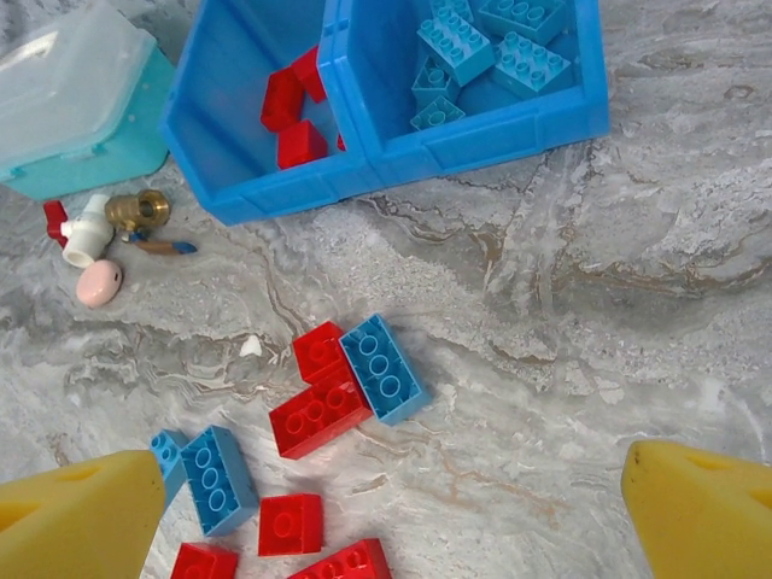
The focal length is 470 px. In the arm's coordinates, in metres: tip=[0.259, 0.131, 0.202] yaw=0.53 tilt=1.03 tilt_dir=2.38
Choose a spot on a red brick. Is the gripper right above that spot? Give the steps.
Red brick: at (320, 416)
Where the gripper would land: (546, 520)
Offset right in the picture ≈ -0.128 m
Offset up in the picture ≈ 0.066 m
Picture right, in the arm's axes = (cos(yaw), sin(yaw)) = (cos(0.53), sin(0.53)) = (0.863, 0.506)
Picture up, in the arm's axes = (-sin(yaw), cos(yaw)) = (-0.506, 0.863)
Move = offset right · picture right + offset up · picture up = -0.128 · (0.863, 0.506) + 0.066 · (-0.506, 0.863) = (-0.144, -0.008) m
New position = tip + move = (0.259, 0.131) + (-0.144, -0.008) = (0.115, 0.123) m
Length of the move = √((-0.144)² + (-0.008)²) = 0.144 m
Lined up (within 0.02 m)? 0.144 ≥ 0.02, so no
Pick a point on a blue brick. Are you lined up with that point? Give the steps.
Blue brick: at (384, 368)
Where the gripper would land: (546, 520)
Offset right in the picture ≈ -0.082 m
Offset up in the picture ≈ 0.091 m
Picture right, in the arm's axes = (cos(yaw), sin(yaw)) = (cos(0.53), sin(0.53)) = (0.863, 0.506)
Picture up, in the arm's axes = (-sin(yaw), cos(yaw)) = (-0.506, 0.863)
Move = offset right · picture right + offset up · picture up = -0.082 · (0.863, 0.506) + 0.091 · (-0.506, 0.863) = (-0.117, 0.037) m
New position = tip + move = (0.259, 0.131) + (-0.117, 0.037) = (0.142, 0.168) m
Length of the move = √((-0.117)² + 0.037²) = 0.123 m
Lined up (within 0.02 m)? 0.123 ≥ 0.02, so no
